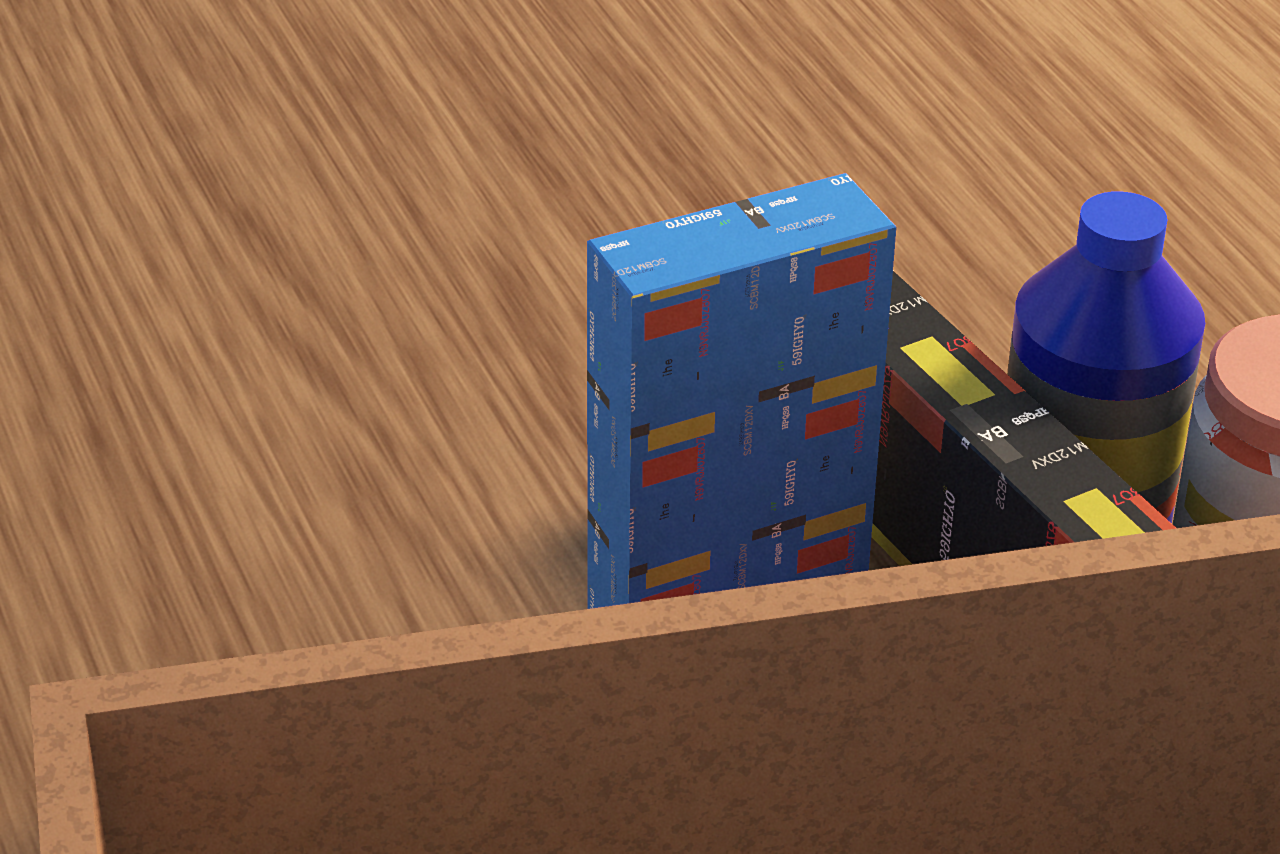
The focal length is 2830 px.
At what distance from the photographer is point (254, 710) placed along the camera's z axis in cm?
75.4

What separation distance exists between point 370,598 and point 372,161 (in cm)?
28.7

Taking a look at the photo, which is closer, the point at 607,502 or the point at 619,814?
the point at 619,814

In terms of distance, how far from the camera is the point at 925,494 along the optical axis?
101.1 cm

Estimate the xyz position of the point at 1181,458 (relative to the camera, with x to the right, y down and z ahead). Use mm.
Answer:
(198, 12, 1036)

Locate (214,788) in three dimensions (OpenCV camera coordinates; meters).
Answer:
(-0.116, 0.098, 0.769)

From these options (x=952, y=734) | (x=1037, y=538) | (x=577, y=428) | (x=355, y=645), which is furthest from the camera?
(x=577, y=428)

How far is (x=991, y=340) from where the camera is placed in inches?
45.50

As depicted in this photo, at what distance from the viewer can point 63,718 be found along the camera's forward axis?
0.74 meters

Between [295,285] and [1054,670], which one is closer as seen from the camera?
[1054,670]

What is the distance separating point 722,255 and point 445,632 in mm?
195

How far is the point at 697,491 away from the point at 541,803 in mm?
182

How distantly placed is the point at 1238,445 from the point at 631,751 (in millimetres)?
285

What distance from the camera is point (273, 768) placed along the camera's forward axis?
76.9 centimetres

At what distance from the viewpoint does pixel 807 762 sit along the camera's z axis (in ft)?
2.67

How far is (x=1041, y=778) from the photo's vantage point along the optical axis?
83.8 cm

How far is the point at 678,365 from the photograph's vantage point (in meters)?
0.92

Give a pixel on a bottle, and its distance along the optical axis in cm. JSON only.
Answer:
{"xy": [1115, 344], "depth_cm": 98.5}
